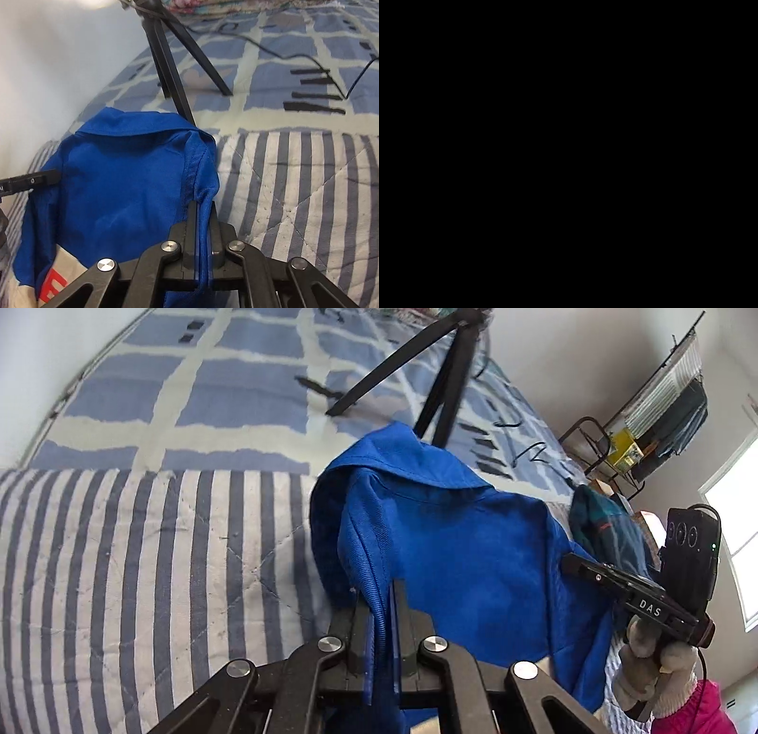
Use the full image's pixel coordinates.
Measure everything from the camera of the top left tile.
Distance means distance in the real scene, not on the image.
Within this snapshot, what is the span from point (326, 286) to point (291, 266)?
0.017m

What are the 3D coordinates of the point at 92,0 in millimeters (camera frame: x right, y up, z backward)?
(-340, 516, -472)

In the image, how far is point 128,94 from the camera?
44.7 cm

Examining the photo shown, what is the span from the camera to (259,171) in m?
0.179

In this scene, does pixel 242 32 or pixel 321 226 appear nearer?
pixel 321 226

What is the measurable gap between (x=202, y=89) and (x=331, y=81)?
20.1 centimetres

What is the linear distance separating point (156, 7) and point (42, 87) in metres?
0.425

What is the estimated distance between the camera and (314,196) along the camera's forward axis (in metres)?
0.140

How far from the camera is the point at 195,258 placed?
0.074 metres

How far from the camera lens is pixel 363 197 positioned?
115 mm

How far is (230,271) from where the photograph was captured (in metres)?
0.067

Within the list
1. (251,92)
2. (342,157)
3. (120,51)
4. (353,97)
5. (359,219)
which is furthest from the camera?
(120,51)

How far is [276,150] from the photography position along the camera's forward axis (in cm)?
18.3

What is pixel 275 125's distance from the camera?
0.207m

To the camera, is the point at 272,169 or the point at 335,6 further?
the point at 335,6

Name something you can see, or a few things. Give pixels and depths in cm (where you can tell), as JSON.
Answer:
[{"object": "white wall", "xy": [14, 55]}, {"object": "black tripod", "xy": [170, 62], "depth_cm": 20.3}]

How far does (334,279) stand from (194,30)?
2.332 feet

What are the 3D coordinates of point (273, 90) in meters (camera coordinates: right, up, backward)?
(0.114, 0.086, -0.248)
